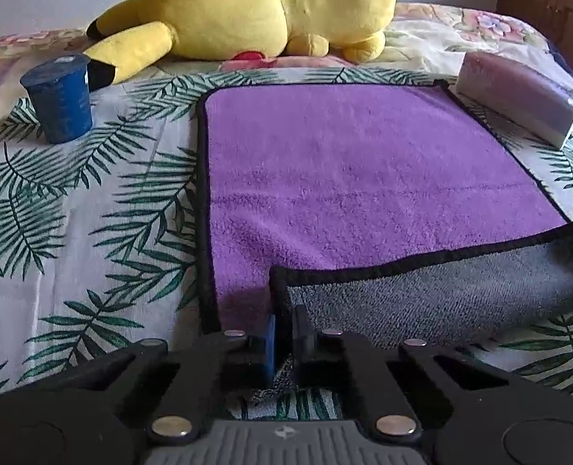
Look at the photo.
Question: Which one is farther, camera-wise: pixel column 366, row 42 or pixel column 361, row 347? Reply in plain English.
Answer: Between pixel column 366, row 42 and pixel column 361, row 347, the one lying at greater depth is pixel column 366, row 42.

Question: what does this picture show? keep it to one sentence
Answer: a black gripper is at the folded near edge of a purple cloth lying on a leaf-print sheet, with a few objects around it.

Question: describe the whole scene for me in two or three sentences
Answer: a purple cloth with a dark edge is spread over a leaf-patterned sheet, with its near edge folded over to show a grey underside. a blue cup, something yellow and plush-looking, and a pinkish block sit around it. black gripper parts show along the bottom of the view.

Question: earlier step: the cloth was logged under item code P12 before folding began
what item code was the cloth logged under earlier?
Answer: the cloth was logged under item code P12.

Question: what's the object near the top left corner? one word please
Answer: cup

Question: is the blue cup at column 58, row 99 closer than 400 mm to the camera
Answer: yes

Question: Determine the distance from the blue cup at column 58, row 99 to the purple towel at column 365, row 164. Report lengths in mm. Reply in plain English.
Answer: A string stretched from the blue cup at column 58, row 99 to the purple towel at column 365, row 164 would measure 261 mm.

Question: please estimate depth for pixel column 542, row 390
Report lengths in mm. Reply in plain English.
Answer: Pixel column 542, row 390 sits 62 mm from the camera.

